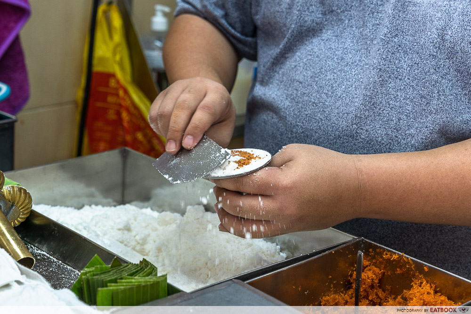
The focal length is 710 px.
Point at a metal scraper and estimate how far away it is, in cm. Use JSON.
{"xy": [191, 161], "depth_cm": 68.3}
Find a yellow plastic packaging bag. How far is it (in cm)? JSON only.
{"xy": [114, 94], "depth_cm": 125.0}
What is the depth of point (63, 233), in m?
0.672
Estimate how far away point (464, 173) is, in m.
0.641
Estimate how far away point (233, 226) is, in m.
0.665
